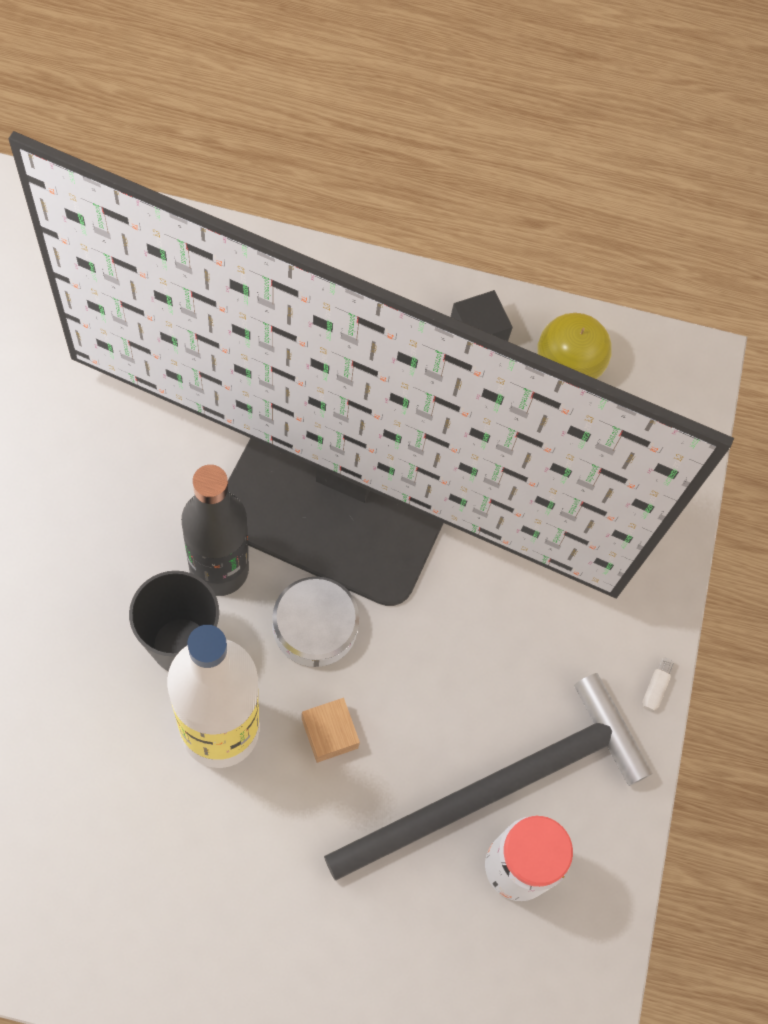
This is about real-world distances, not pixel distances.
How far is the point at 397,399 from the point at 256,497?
0.30 metres

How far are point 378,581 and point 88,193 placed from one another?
0.51 meters

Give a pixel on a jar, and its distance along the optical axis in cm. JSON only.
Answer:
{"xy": [529, 858], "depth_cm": 122.4}

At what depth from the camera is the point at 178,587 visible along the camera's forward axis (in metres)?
1.33

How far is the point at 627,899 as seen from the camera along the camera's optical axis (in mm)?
1330

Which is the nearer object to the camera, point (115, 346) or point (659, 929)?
point (115, 346)

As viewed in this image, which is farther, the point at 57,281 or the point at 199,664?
the point at 57,281

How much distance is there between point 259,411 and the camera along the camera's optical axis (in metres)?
1.33

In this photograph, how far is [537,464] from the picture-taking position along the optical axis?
3.869ft

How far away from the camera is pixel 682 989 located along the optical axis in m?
2.00

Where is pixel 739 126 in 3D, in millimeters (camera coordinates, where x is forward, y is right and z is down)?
(2559, 647, -702)

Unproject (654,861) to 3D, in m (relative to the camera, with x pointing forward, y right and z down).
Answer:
(1.345, 0.259, 0.335)

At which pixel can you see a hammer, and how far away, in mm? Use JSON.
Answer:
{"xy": [505, 781], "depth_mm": 1337}

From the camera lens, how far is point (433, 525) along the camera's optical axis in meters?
1.44

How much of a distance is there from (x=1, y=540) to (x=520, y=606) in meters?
0.53

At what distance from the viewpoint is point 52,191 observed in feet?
3.66

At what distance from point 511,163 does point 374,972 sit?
63.30 inches

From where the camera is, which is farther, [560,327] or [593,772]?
[560,327]

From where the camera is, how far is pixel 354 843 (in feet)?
4.30
